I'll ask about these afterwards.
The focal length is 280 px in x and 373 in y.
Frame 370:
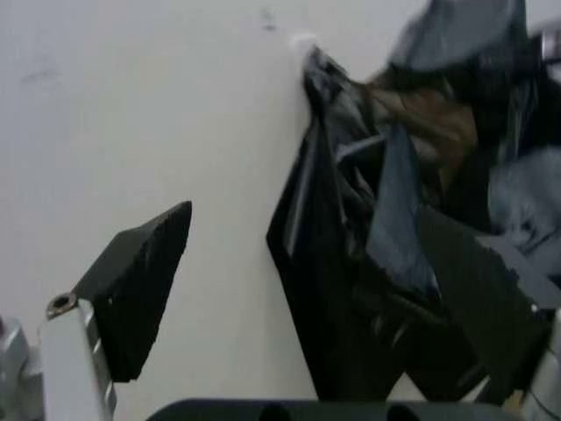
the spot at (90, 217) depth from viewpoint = 298 millimetres
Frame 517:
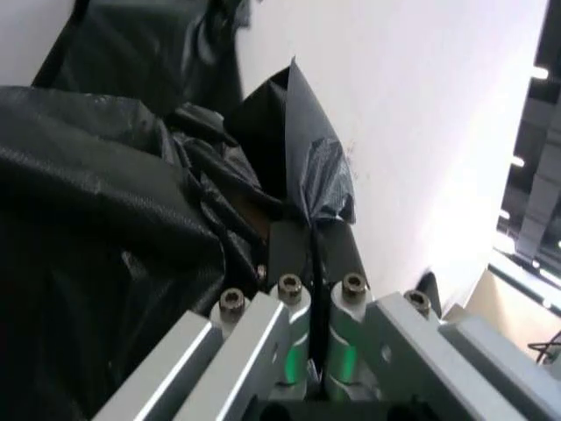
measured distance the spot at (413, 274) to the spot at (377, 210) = 515 millimetres
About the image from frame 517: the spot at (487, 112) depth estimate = 1630 millimetres
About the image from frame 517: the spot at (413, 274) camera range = 1441 millimetres
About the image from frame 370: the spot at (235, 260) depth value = 364 millimetres
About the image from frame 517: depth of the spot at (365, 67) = 761 millimetres
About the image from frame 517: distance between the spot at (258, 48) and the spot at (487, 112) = 1683 millimetres
